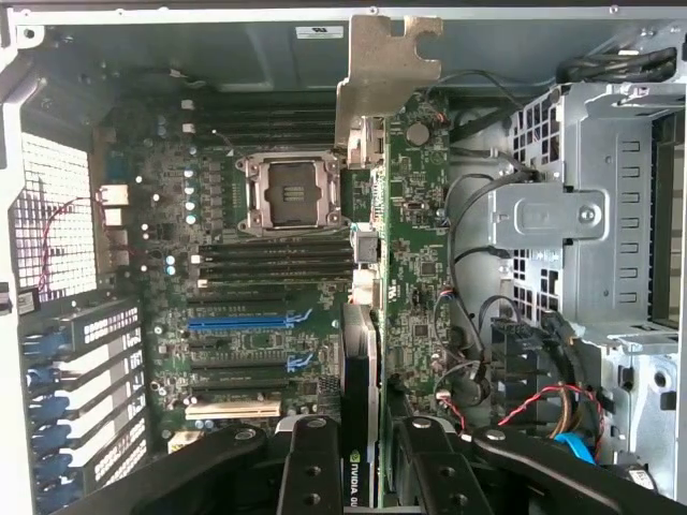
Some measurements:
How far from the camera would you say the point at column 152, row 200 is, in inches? Around 14.9 inches
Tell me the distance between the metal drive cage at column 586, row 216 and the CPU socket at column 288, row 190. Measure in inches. Around 9.6 inches
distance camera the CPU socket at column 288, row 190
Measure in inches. Around 15.0 inches
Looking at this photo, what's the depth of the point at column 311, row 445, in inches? Around 3.7 inches
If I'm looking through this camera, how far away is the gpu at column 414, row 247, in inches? Around 15.4 inches
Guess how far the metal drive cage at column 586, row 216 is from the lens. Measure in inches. Around 12.3 inches
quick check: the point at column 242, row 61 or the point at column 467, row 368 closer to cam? The point at column 242, row 61
